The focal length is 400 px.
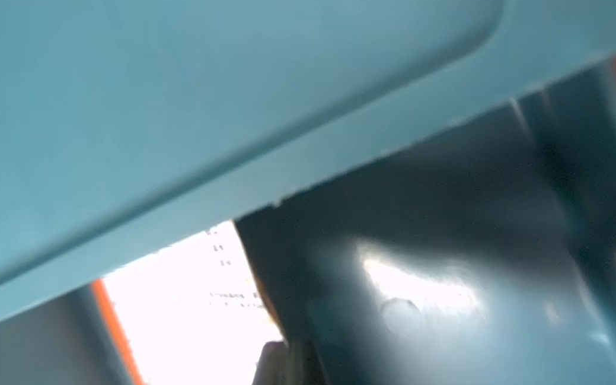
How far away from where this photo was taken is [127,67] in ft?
0.224

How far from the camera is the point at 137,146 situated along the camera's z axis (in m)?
0.071

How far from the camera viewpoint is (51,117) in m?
0.076

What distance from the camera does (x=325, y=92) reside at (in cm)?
5.6

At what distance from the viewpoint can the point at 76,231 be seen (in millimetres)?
78

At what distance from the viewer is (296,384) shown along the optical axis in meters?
0.083

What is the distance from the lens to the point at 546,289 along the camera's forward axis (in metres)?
0.113

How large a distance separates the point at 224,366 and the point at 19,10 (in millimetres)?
105

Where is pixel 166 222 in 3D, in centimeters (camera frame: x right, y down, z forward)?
(-2.3, 0.4, 6.6)

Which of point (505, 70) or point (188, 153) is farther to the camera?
point (188, 153)

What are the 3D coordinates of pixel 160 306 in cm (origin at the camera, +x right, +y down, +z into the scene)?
(-4.8, 3.4, 13.3)

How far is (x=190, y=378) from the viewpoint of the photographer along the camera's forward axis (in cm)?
13.7

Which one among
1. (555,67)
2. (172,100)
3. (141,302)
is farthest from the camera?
(141,302)

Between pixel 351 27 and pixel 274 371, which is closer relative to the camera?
pixel 351 27

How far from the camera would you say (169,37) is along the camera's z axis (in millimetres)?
64

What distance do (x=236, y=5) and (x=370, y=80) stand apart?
0.024 metres

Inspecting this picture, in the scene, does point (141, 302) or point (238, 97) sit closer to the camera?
point (238, 97)

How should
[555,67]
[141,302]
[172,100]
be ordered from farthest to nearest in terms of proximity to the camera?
[141,302], [172,100], [555,67]

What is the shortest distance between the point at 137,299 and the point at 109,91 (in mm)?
86

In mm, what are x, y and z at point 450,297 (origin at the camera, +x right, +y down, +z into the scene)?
(40, 26, 120)

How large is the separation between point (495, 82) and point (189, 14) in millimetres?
47

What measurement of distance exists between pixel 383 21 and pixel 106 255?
0.059 m

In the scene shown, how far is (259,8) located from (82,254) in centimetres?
5.2
